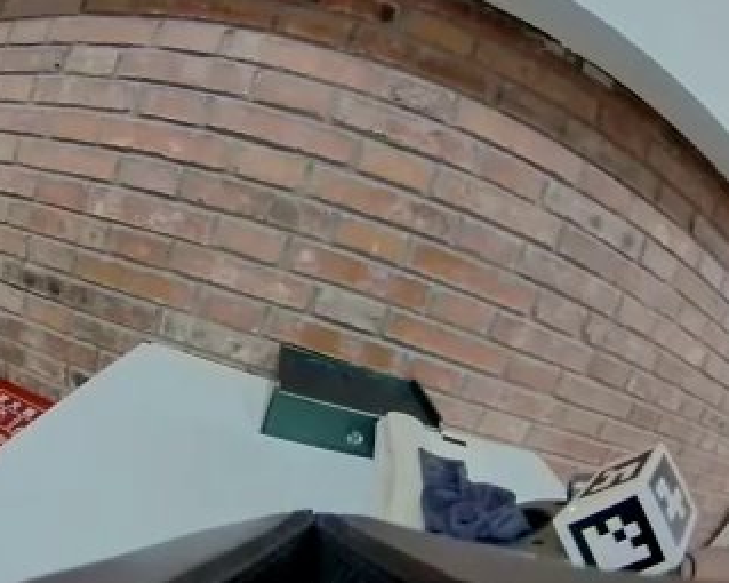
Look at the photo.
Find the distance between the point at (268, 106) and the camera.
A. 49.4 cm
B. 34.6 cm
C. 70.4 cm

A.

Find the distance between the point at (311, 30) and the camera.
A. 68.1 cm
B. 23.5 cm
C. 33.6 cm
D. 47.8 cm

D.

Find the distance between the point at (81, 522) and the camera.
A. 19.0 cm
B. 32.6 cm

A.

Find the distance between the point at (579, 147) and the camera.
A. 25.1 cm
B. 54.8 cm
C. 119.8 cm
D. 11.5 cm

B.

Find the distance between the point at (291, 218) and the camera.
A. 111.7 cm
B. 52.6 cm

B.

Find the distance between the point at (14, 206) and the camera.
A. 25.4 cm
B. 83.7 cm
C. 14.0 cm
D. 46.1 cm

D.

